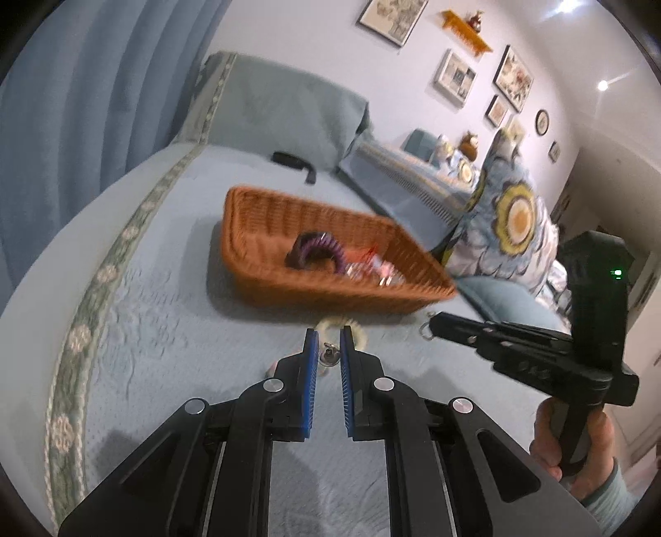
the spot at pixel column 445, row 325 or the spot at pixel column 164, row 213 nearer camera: the spot at pixel column 445, row 325
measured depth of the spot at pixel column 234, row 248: 20.1 centimetres
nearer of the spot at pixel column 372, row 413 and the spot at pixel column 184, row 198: the spot at pixel column 372, row 413
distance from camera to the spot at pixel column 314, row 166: 109.7 centimetres
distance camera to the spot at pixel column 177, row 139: 80.5 centimetres
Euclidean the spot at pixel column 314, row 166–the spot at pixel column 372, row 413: 116.3 centimetres
